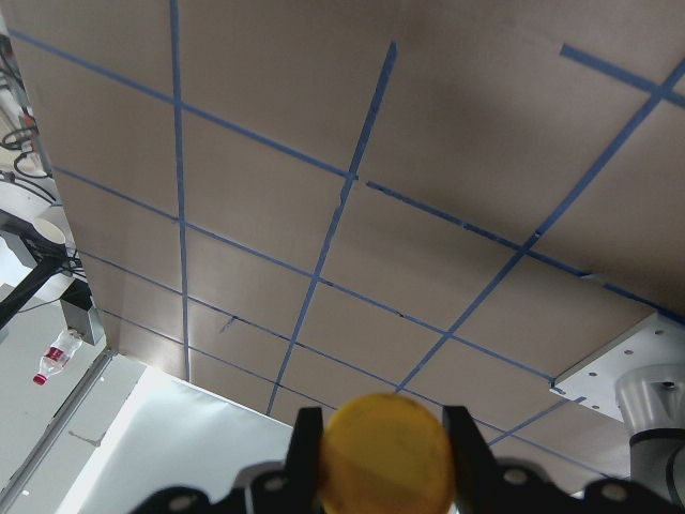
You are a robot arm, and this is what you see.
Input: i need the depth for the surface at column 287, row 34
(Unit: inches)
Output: About 20.3in
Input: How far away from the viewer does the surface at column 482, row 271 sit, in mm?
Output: About 686mm
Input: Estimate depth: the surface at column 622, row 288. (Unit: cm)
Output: About 62.9cm
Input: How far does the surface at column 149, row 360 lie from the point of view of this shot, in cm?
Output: About 135.4cm
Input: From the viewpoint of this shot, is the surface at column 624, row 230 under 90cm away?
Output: Yes
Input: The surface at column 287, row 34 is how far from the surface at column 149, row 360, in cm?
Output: About 109.0cm
